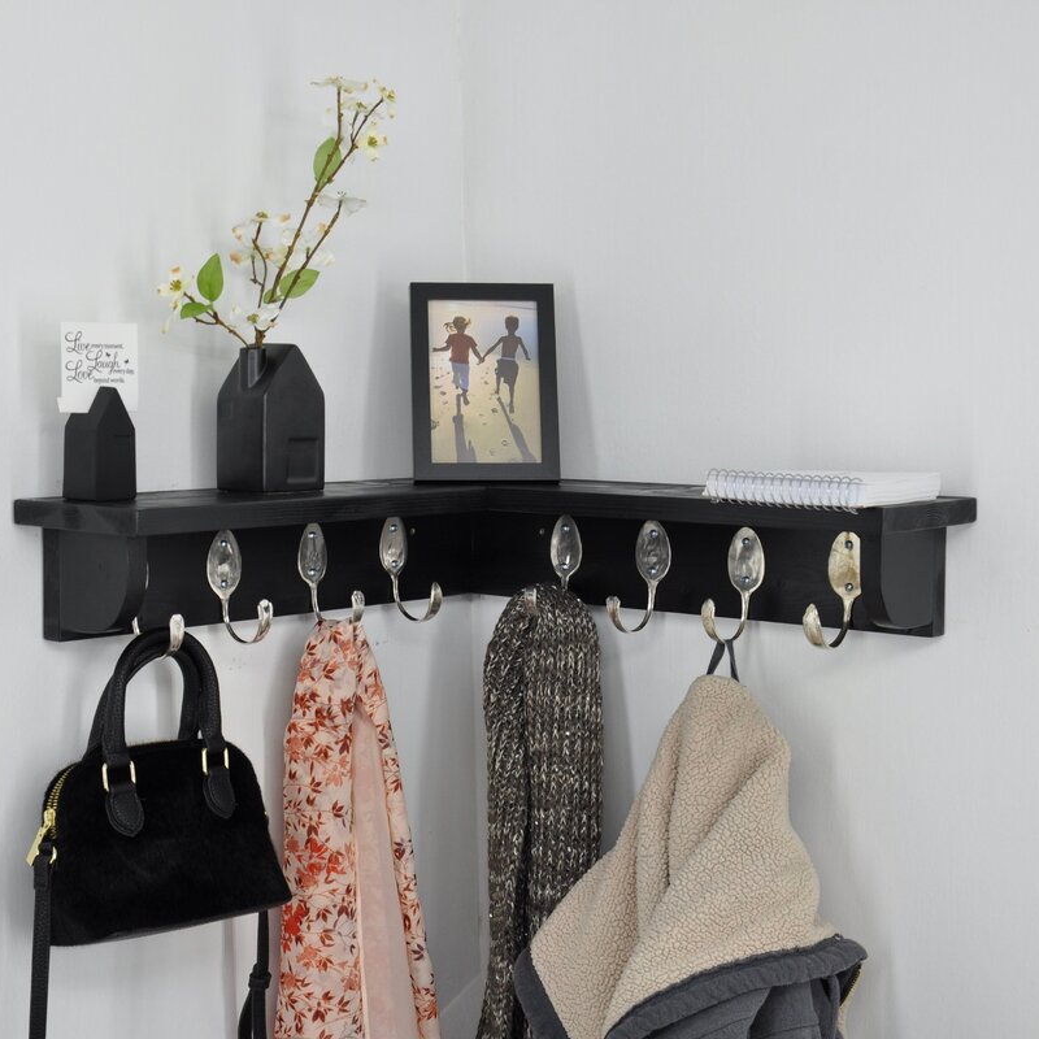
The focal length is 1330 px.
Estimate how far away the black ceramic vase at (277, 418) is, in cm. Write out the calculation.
Edges: (270, 344), (270, 493)
Physical span ≈ 13.5 cm
Span in pixels = 493 - 344 = 149 px
Depth = focal length * physical span / span in pixels = 1330 * 13.5 / 149 = 120.5 cm
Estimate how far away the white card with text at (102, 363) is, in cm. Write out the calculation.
Edges: (85, 322), (85, 412)
Physical span ≈ 7.6 cm
Span in pixels = 412 - 322 = 90 px
Depth = focal length * physical span / span in pixels = 1330 * 7.6 / 90 = 112.3 cm
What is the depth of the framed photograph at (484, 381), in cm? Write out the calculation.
Edges: (484, 282), (484, 481)
Physical span ≈ 20.4 cm
Span in pixels = 481 - 282 = 199 px
Depth = focal length * physical span / span in pixels = 1330 * 20.4 / 199 = 136.3 cm
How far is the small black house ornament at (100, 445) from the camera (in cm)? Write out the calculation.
Edges: (101, 387), (100, 503)
Physical span ≈ 9.6 cm
Span in pixels = sqrt((101 - 100)^2 + (503 - 387)^2) = 116 px
Depth = focal length * physical span / span in pixels = 1330 * 9.6 / 116 = 110.1 cm
